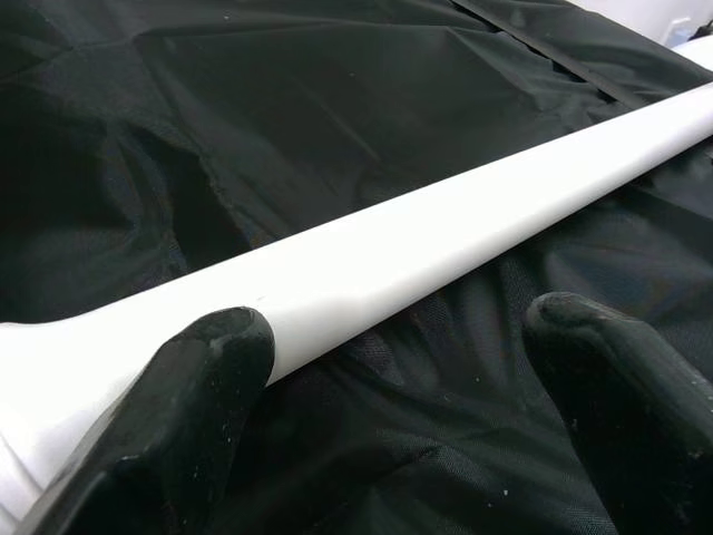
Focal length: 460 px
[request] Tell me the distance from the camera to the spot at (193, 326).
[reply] Roughly 0.084 m
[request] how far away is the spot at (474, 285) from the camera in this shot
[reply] Roughly 0.182 m
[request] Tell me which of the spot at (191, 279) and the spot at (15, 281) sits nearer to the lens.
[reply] The spot at (191, 279)
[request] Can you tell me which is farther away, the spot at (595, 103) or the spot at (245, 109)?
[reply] The spot at (595, 103)
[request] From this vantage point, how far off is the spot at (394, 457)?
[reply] Roughly 0.132 m
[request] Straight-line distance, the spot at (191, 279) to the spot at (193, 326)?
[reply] Roughly 0.037 m
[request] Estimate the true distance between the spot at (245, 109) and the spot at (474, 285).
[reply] Roughly 0.134 m
